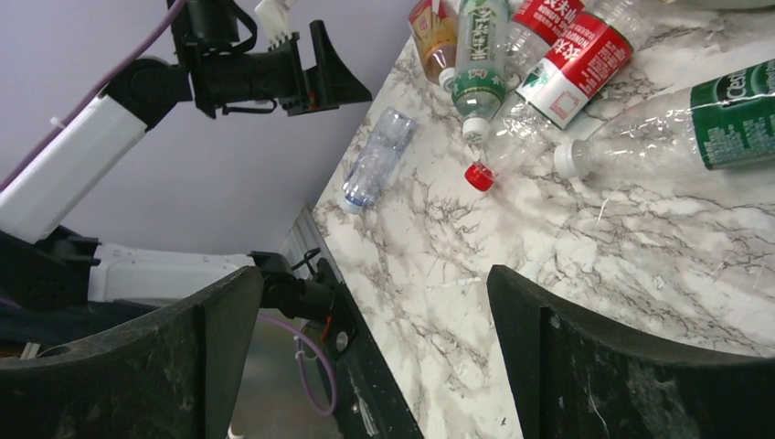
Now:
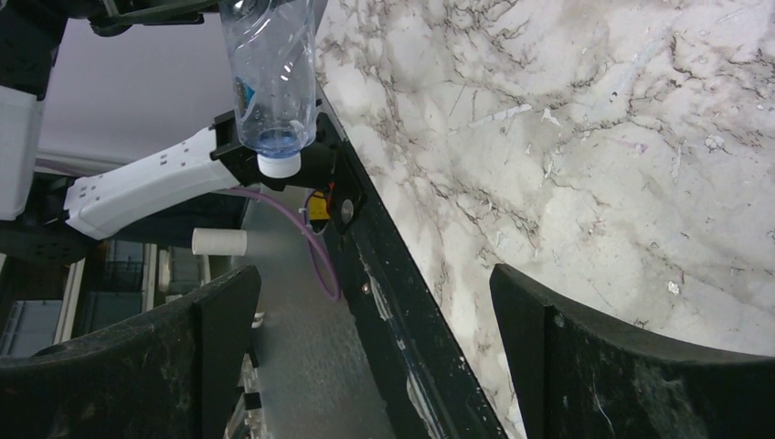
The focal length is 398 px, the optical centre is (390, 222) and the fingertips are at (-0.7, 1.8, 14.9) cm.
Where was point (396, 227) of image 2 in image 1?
[383, 356]
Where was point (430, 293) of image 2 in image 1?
[410, 411]
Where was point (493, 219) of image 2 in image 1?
[457, 354]
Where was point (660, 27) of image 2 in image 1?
[549, 245]
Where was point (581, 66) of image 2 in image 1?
[509, 259]
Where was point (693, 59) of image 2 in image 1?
[565, 266]
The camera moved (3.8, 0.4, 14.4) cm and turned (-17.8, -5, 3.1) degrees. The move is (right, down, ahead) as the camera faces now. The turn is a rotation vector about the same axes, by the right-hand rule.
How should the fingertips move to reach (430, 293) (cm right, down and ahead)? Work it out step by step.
Match in image 1: (410, 411)
Lens distortion: small, but the point shifts too little to triangulate reliably
Depth by eye ≈ 35.8 cm
Right of the camera = (x - centre x) × depth / focal length = (430 - 390) × 35.8 / 398 = 3.6 cm
Down from the camera = (y - centre y) × depth / focal length = (293 - 222) × 35.8 / 398 = 6.4 cm
Offset = (right, down, depth) - fingertips = (3.6, 6.4, 35.8) - (-0.7, 1.8, 14.9) = (4.3, 4.6, 20.9) cm
Between the fingers? no
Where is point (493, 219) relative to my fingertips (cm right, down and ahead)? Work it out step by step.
Match in image 1: (457, 354)
Lens distortion: small
With the camera's turn undone = (457, 354) rotated by (17.8, 5, -3.1) degrees = (493, 222)
Parallax in y = 222 - 219 = 3 px, too small to triangulate
Depth by eye ≈ 30.4 cm
Right of the camera = (x - centre x) × depth / focal length = (493 - 390) × 30.4 / 398 = 7.9 cm
Down from the camera = (y - centre y) × depth / focal length = (219 - 222) × 30.4 / 398 = -0.2 cm
Offset = (right, down, depth) - fingertips = (7.9, -0.2, 30.4) - (-0.7, 1.8, 14.9) = (8.6, -2.0, 15.5) cm
Between the fingers? no
